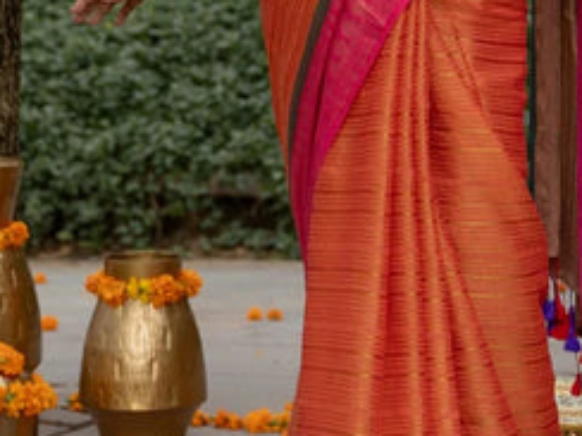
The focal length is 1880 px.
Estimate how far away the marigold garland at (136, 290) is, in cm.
425.0
